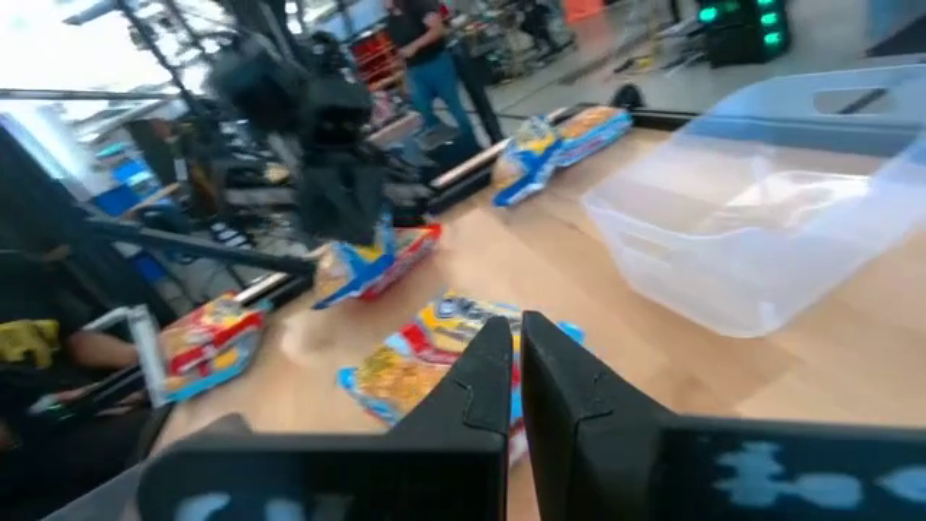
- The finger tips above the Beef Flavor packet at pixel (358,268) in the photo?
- No.
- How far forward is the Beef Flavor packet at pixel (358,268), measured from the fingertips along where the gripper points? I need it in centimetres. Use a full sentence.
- Moving straight along its axis, the tool tip reaches the level of the Beef Flavor packet at pixel (358,268) after 40.6 cm.
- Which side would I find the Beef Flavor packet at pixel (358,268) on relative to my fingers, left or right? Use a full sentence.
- Measured against the claw, the Beef Flavor packet at pixel (358,268) lies left.
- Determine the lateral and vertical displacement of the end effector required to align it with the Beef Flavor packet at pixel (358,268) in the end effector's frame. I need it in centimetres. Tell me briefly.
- Move 13.0 cm left and 14.3 cm down.
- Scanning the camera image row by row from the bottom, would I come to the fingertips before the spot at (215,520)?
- No.
